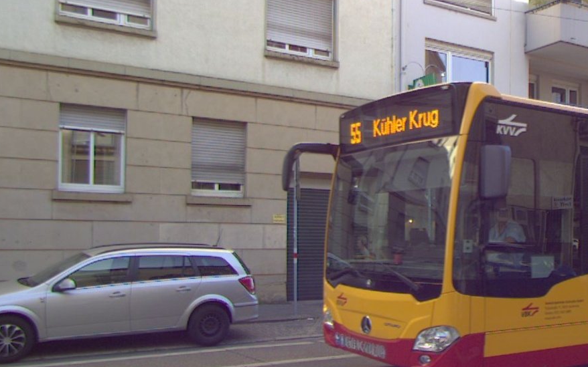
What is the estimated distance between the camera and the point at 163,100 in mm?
14500

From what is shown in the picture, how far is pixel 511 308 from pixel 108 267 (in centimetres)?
767

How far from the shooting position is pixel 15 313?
9.65 meters

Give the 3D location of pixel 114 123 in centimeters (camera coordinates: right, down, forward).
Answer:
(-352, -114, 1434)

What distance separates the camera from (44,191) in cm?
1355

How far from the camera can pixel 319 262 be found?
16058 millimetres

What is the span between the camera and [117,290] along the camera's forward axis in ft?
33.2

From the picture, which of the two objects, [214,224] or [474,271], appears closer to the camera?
[474,271]

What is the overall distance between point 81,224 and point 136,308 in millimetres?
4113

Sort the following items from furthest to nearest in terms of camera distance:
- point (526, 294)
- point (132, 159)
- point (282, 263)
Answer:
point (282, 263) > point (132, 159) > point (526, 294)

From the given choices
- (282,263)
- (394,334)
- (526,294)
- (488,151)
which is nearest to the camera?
(526,294)

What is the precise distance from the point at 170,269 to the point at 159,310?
1.97 feet

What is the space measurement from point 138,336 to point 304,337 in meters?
2.54

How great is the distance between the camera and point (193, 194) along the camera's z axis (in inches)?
572

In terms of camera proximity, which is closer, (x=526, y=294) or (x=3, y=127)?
(x=526, y=294)

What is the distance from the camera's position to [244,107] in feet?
49.7

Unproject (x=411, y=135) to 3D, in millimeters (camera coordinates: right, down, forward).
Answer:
(1332, -529, 7411)

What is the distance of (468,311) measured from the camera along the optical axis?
6.03 m

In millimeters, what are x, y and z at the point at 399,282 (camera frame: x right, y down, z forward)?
(1150, 1037, 7080)

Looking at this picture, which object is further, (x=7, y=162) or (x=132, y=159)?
(x=132, y=159)

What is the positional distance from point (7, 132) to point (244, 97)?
15.0 ft

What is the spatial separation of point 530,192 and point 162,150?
9857 mm

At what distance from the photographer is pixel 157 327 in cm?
1147
